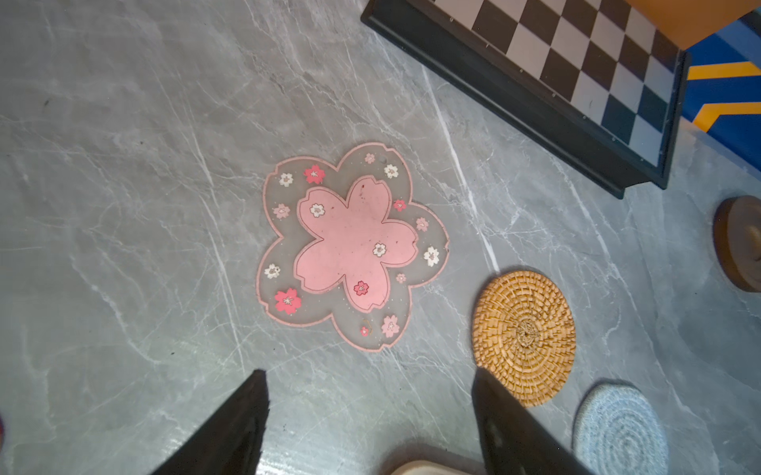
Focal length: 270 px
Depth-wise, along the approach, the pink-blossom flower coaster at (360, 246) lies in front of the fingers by 12.3 centimeters.
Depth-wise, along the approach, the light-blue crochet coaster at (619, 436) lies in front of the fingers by 7.8 centimeters.
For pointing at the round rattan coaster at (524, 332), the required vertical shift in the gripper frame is down.
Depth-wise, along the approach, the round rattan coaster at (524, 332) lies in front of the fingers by 10.9 centimeters.
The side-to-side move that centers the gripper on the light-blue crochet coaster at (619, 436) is 23.4 centimeters right.
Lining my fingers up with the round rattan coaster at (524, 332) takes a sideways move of 13.7 centimeters right.
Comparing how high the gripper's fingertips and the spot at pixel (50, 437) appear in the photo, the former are higher.
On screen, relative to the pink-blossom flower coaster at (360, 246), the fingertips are lower.
